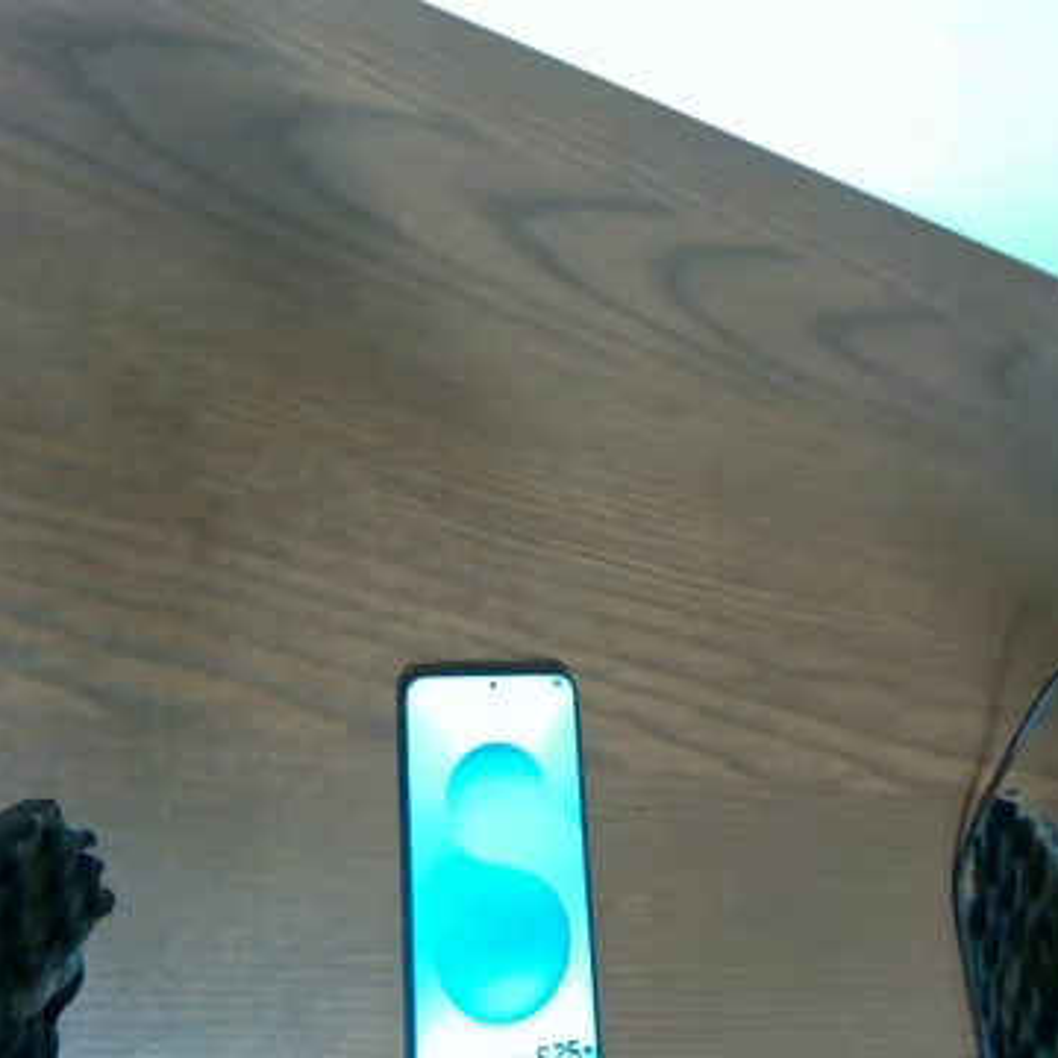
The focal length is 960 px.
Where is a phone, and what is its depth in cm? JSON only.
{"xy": [492, 780], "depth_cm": 36.9}
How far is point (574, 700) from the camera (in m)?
0.395
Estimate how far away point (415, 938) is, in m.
0.344
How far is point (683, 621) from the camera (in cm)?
43.8
